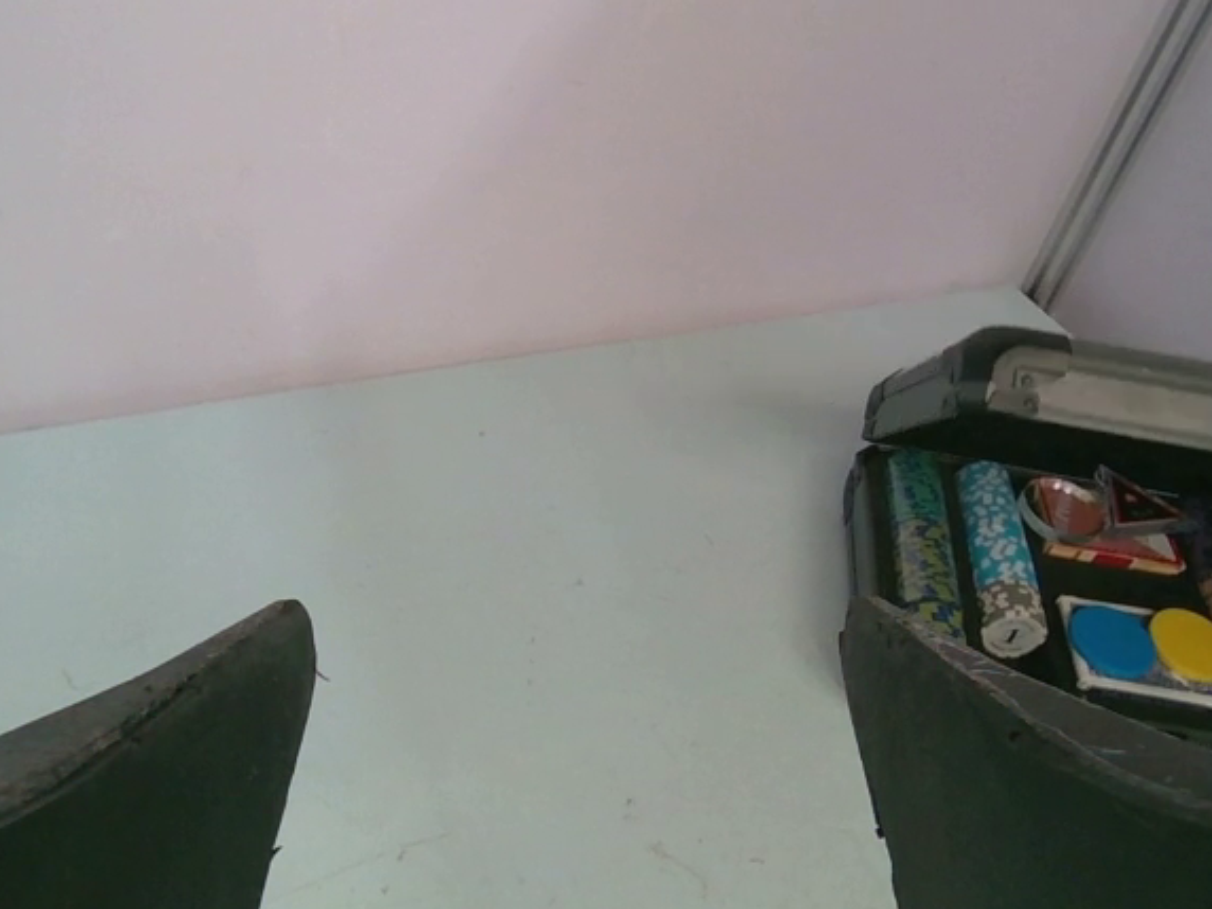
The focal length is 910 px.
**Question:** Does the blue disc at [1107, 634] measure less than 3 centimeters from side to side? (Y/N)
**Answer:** N

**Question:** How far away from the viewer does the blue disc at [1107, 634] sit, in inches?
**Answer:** 21.8 inches

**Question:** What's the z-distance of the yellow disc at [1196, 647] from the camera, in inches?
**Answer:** 21.7 inches

